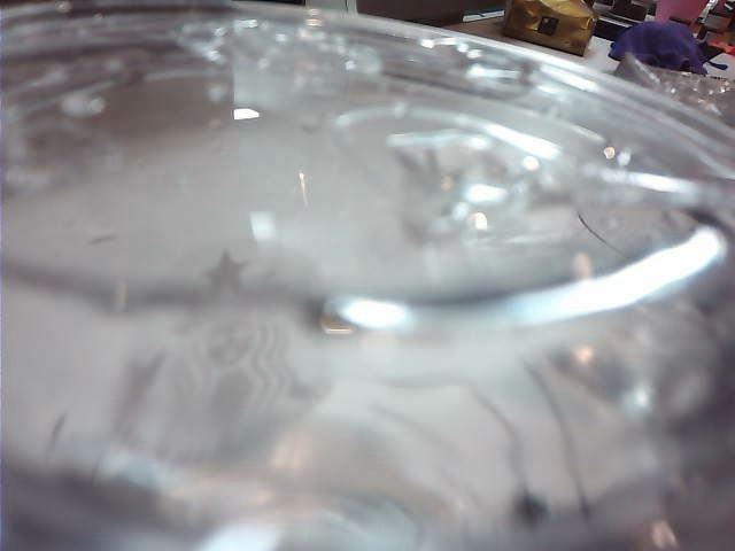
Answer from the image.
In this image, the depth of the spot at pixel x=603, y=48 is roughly 92.7cm.
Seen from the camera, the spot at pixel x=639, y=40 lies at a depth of 86.8cm.
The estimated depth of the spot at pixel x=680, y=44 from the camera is 84.4cm.
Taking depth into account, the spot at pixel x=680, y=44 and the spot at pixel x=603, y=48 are 12.5cm apart.
